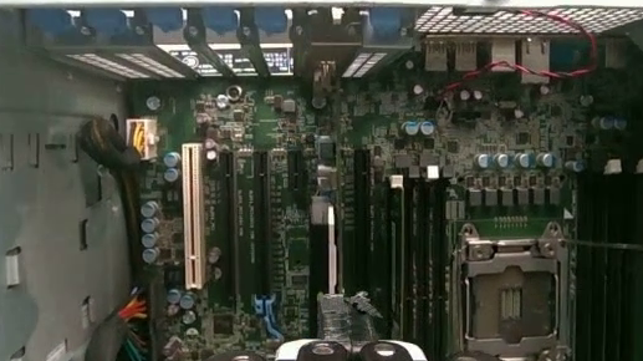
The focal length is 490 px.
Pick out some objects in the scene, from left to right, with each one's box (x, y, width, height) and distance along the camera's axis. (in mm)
- black cable bundle: [77, 117, 65, 161]; 232 mm
- metal expansion slot cover: [182, 143, 24, 146]; 286 mm
- black RAM slot: [219, 152, 21, 157]; 295 mm
- black RAM slot: [252, 152, 20, 143]; 297 mm
- blue cable: [252, 295, 32, 45]; 293 mm
- black RAM slot: [349, 149, 23, 142]; 303 mm
- black RAM slot: [371, 182, 23, 157]; 304 mm
- black RAM slot: [386, 188, 19, 151]; 287 mm
- black RAM slot: [400, 179, 17, 163]; 300 mm
- black RAM slot: [413, 180, 19, 170]; 306 mm

